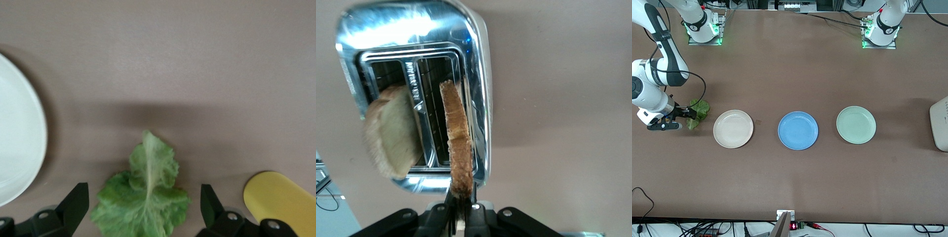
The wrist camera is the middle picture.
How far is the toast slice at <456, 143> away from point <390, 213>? Just about 61.5 centimetres.
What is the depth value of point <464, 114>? Its depth is about 12.4 centimetres.
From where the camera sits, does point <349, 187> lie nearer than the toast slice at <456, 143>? no
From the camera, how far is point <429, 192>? About 27.4 centimetres from the camera.
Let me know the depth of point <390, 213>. Estimated at 59.9 centimetres.
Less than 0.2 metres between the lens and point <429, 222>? yes
